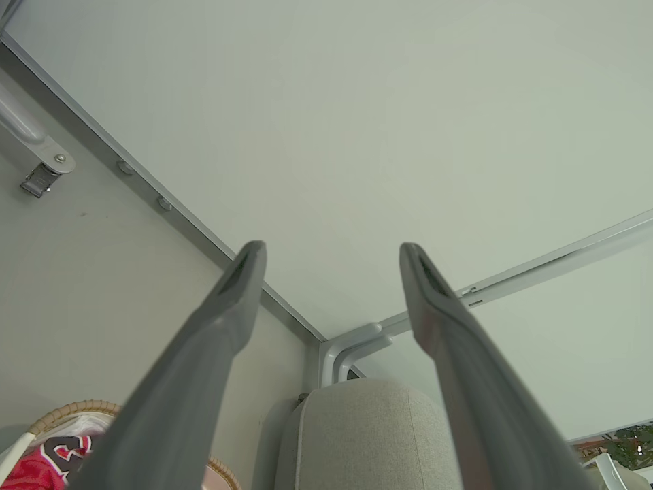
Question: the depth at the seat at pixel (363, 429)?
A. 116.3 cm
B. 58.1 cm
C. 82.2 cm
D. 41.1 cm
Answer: B.

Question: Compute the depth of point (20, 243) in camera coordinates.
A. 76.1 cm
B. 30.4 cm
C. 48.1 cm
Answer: C.

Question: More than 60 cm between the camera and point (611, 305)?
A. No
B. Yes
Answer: B.

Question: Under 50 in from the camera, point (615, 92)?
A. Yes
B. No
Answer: A.

